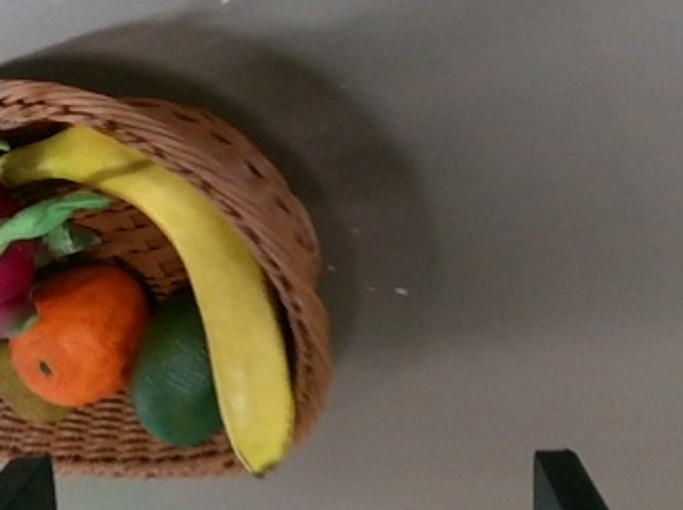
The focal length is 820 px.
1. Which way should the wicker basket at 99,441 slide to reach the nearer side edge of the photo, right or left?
Left.
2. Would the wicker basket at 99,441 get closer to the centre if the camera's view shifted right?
No.
